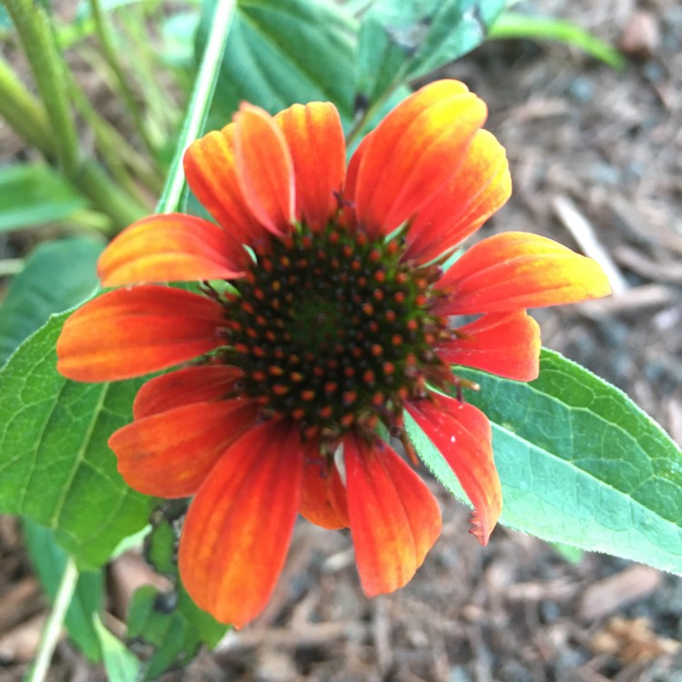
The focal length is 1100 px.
### Can you see whether the spot at x=636, y=347 or the green leaf at x=51, y=583 is farther from the camera?
spot at x=636, y=347

### Give the 3D distance separating the coneflower bloom at x=321, y=335 and the orange petal at x=243, y=523. Measure in meters. Round it. Just the number.
0.03

### Is the wood chip at x=588, y=240 in front of the coneflower bloom, as seen from the camera?
no

### I'd like the distance from the camera to the orange petal at x=243, y=523. Measure in meters. Round it. Just the number.
0.16

### Depth reading at the spot at x=317, y=321 (meters)? Round it. Just the number.
0.17

